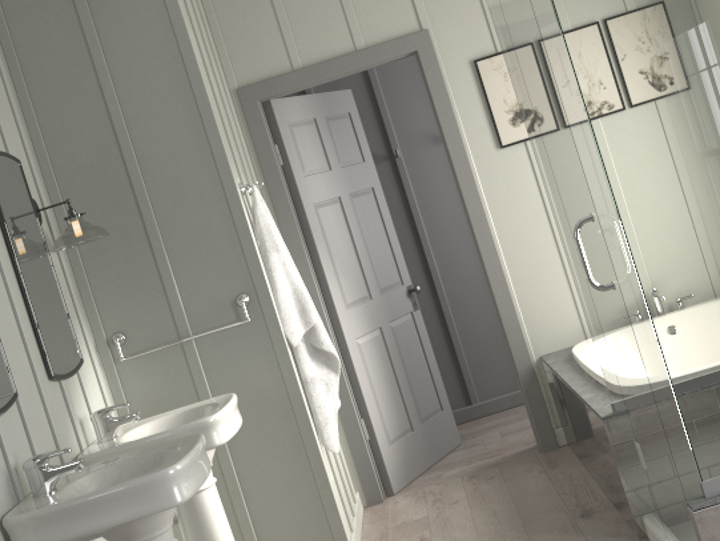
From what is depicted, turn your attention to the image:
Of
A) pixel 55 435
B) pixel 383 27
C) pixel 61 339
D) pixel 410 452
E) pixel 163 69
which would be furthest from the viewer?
pixel 410 452

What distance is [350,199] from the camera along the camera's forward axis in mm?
6343

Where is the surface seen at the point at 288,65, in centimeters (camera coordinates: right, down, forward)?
(-36, -103, 587)

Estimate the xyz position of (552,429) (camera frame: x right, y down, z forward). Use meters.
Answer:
(0.97, 0.79, 5.92)

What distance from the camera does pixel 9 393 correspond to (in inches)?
147

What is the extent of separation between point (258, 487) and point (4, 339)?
58.7 inches

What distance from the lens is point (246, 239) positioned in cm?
489

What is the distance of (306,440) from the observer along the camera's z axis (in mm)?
4937

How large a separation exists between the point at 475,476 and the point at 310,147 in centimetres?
188

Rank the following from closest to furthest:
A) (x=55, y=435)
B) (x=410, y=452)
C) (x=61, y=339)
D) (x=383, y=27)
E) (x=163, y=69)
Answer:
(x=55, y=435)
(x=61, y=339)
(x=163, y=69)
(x=383, y=27)
(x=410, y=452)

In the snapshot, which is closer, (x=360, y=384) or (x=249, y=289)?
(x=249, y=289)

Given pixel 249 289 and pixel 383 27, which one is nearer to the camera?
pixel 249 289

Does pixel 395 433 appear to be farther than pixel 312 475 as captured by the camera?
Yes

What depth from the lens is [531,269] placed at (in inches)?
232

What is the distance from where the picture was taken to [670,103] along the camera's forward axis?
2.99m

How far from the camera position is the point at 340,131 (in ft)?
21.0

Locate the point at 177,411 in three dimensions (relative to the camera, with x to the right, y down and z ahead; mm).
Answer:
(-718, 551, 4659)

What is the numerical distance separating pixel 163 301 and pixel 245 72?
1494 millimetres

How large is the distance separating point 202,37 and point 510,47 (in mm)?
1912

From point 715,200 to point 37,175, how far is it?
9.36ft

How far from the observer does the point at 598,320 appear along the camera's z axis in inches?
155

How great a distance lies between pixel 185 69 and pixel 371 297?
189 cm

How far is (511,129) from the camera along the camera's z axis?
5850 millimetres
